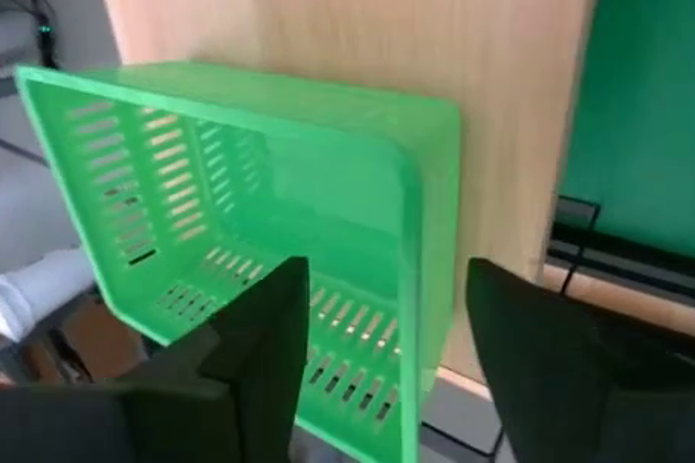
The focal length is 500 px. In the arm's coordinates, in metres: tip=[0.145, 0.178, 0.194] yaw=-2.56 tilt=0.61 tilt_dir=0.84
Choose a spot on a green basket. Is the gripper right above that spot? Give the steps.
Green basket: at (231, 170)
Where the gripper would land: (424, 250)
Gap right in the picture ~ -0.132 m
Gap up in the picture ~ -0.037 m, ignoring height (the point only appears above the landing spot because of the viewpoint)
Picture right, in the arm's axes = (cos(yaw), sin(yaw)) = (cos(-2.56), sin(-2.56)) = (-0.836, -0.549)
Picture up, in the arm's axes = (-sin(yaw), cos(yaw)) = (0.549, -0.836)
Move = gap right * picture right + gap up * picture up = -0.132 * (-0.836, -0.549) + (-0.037) * (0.549, -0.836) = (0.090, 0.103) m
New position = tip + move = (0.145, 0.178) + (0.090, 0.103) = (0.235, 0.281) m
Distance to move = sqrt(0.090**2 + 0.103**2) = 0.137 m
Lined up (within 0.02 m)? 0.137 >= 0.02, so no
